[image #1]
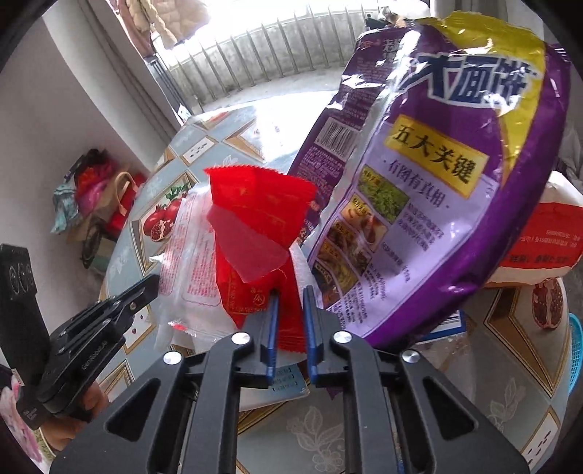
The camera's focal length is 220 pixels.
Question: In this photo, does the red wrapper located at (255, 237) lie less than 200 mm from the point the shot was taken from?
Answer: Yes.

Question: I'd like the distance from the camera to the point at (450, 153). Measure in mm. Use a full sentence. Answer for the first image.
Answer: The range from the camera to the point at (450, 153) is 68 mm.

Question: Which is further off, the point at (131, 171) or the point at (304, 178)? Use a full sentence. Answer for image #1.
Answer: Comparing how far the point at (131, 171) and the point at (304, 178) are from the camera, the farther is the point at (131, 171).

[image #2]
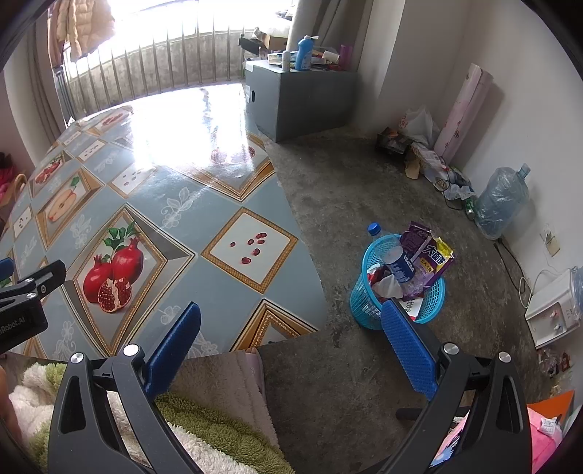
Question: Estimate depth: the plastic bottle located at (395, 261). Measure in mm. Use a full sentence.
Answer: The depth at the plastic bottle located at (395, 261) is 503 mm.

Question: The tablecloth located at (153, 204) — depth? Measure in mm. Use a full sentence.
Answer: The camera is separated from the tablecloth located at (153, 204) by 222 mm.

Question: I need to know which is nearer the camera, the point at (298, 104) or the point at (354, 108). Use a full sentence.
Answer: Looking at the point at (298, 104) and the point at (354, 108), what sits nearer the lens is the point at (298, 104).

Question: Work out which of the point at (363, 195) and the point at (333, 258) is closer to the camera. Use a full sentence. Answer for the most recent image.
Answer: Between the point at (363, 195) and the point at (333, 258), the one that comes first in depth is the point at (333, 258).

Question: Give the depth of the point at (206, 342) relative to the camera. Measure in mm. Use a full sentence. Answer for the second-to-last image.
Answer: As far as I can tell, the point at (206, 342) is 135 mm from the camera.

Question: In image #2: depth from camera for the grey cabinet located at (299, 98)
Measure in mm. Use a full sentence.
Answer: In camera coordinates, the grey cabinet located at (299, 98) has a depth of 978 mm.

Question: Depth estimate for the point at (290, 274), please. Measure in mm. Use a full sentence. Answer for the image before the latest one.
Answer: Seen from the camera, the point at (290, 274) lies at a depth of 109 mm.

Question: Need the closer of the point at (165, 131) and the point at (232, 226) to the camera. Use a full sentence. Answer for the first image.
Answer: When the point at (165, 131) and the point at (232, 226) are compared by distance to the camera, the closer is the point at (232, 226).

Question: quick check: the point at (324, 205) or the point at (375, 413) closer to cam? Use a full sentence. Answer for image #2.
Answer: In the depth comparison of the point at (324, 205) and the point at (375, 413), the closer one is the point at (375, 413).

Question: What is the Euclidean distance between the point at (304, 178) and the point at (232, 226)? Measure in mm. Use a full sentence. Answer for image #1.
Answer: The Euclidean distance from the point at (304, 178) to the point at (232, 226) measures 90 mm.

